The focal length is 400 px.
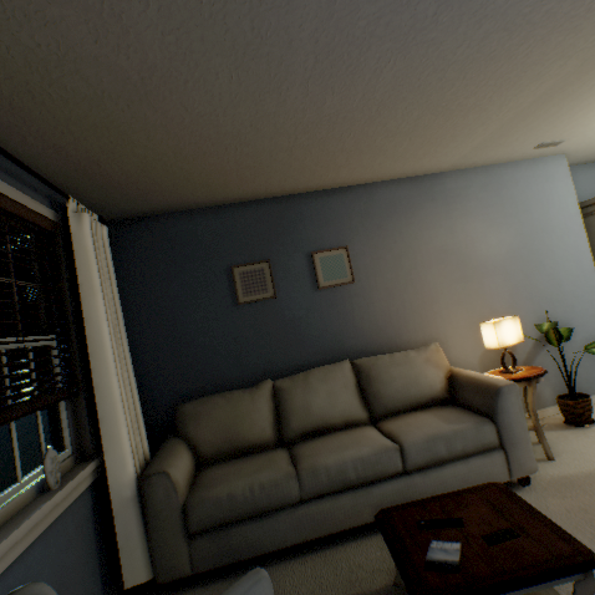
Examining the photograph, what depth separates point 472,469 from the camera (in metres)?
2.59

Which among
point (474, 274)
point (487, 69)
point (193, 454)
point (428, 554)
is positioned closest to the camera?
point (428, 554)

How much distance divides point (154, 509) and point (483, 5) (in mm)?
2969

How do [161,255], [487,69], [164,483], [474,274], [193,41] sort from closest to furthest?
1. [193,41]
2. [487,69]
3. [164,483]
4. [161,255]
5. [474,274]

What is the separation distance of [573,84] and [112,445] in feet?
11.8

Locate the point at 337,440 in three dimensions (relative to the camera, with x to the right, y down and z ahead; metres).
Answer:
(0.28, 0.97, 2.79)

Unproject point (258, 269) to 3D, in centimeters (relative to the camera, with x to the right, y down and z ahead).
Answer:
(-35, -26, 354)

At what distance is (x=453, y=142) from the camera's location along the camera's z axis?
3.07 metres

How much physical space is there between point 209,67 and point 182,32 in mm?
228

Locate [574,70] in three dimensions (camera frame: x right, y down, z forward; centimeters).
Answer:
(164, -135, 225)

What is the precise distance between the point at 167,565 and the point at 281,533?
65 cm

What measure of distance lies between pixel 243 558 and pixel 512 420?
74.0 inches

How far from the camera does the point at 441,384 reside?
3.14 m

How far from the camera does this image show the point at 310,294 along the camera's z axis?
3593 millimetres

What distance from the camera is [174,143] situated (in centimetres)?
225

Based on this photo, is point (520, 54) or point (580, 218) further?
point (580, 218)

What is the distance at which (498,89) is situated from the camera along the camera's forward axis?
2309 mm

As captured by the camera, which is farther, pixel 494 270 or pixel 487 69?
pixel 494 270

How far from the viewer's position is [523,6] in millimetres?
1608

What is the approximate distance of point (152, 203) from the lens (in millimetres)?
3177

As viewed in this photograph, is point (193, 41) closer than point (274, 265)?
Yes

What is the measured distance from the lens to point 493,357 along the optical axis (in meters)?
3.76

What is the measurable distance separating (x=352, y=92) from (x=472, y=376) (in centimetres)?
216
